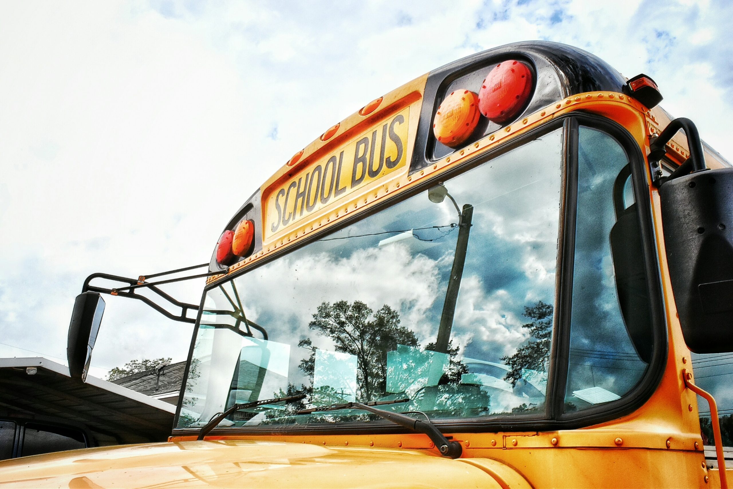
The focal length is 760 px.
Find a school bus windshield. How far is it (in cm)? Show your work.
Position in the image: (402, 302)
Edge pixels: (193, 368), (607, 250)
Size in pixels = √((607 - 193)² + (368 - 250)²) = 430 px
Physical size ≈ 147.8 cm
Depth = focal length · physical size / size in pixels = 760 · 147.8 / 430 = 261.2 cm
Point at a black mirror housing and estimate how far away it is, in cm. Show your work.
Position in the image: (84, 332)
Edge pixels: (75, 377), (91, 292)
Size in pixels = √((91 - 75)² + (377 - 292)²) = 86 px
Physical size ≈ 38.3 cm
Depth = focal length · physical size / size in pixels = 760 · 38.3 / 86 = 338.5 cm
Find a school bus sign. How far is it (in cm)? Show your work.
Position in the image: (339, 173)
Edge pixels: (264, 226), (409, 117)
Size in pixels = √((409 - 264)² + (226 - 117)²) = 181 px
Physical size ≈ 75.3 cm
Depth = focal length · physical size / size in pixels = 760 · 75.3 / 181 = 316.2 cm
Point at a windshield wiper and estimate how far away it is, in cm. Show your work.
Position in the image: (402, 422)
Edge pixels: (299, 410), (462, 447)
Size in pixels = √((462 - 299)² + (447 - 410)²) = 167 px
Physical size ≈ 50.7 cm
Depth = focal length · physical size / size in pixels = 760 · 50.7 / 167 = 230.7 cm
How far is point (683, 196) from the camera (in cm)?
200.1
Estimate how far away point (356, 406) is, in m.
2.599
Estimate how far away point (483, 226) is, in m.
2.510
